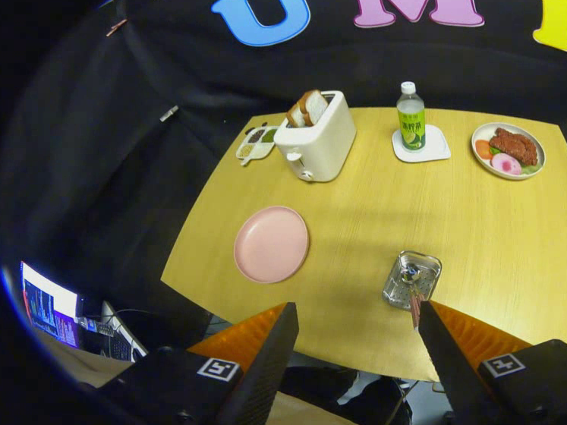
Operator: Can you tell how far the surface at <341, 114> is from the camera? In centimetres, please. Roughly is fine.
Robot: About 56 centimetres
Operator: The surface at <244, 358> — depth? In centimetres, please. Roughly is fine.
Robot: About 9 centimetres
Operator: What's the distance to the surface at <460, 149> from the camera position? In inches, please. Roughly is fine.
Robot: About 19 inches
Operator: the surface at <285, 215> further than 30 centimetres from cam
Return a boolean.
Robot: True
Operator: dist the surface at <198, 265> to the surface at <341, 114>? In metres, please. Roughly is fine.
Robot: About 0.61 metres
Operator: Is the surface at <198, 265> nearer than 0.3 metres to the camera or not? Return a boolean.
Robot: False
